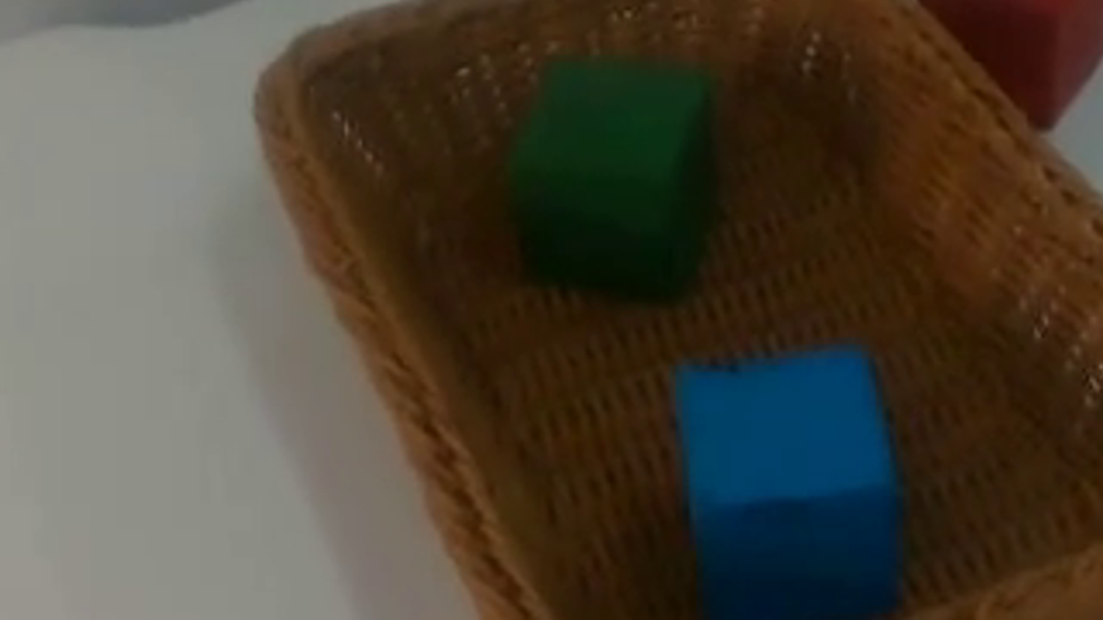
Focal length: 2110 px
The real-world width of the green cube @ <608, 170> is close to 6.1 cm.
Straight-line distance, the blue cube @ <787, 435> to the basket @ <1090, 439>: 9.6 cm.
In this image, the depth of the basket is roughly 56.5 cm.
